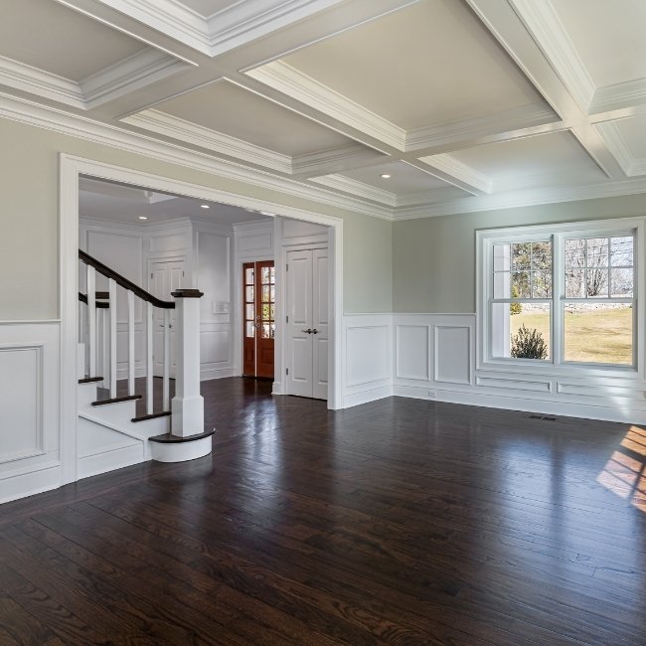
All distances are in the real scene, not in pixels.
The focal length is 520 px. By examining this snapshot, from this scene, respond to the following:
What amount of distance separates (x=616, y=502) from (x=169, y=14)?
12.8 ft

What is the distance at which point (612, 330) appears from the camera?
6051mm

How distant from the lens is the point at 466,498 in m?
3.46

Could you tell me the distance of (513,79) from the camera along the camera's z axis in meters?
3.35

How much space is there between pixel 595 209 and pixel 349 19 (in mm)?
4465

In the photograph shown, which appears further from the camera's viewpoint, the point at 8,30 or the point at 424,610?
the point at 8,30

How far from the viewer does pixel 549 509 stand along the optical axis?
3.26 meters

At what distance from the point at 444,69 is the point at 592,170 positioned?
9.86 ft

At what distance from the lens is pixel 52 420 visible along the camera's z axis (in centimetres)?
362

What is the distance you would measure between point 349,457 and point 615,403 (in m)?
3.30

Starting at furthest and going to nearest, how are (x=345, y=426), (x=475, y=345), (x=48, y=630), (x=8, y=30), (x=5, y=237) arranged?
(x=475, y=345)
(x=345, y=426)
(x=5, y=237)
(x=8, y=30)
(x=48, y=630)

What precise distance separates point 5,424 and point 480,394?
5244 mm

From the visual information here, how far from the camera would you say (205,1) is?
257 cm

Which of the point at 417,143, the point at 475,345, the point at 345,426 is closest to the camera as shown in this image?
the point at 417,143

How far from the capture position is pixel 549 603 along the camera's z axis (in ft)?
7.34

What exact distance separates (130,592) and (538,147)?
4.73 metres

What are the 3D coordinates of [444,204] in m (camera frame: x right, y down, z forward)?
(1.60, -1.57, 6.80)

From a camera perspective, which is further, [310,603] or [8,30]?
[8,30]

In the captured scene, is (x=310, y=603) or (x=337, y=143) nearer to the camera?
(x=310, y=603)

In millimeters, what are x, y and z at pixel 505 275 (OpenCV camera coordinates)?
(2368, -613, 6699)

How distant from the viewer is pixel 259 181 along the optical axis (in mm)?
5195

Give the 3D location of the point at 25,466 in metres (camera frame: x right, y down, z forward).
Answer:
(-2.01, 0.97, 3.48)

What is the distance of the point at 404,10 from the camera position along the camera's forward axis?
8.45ft
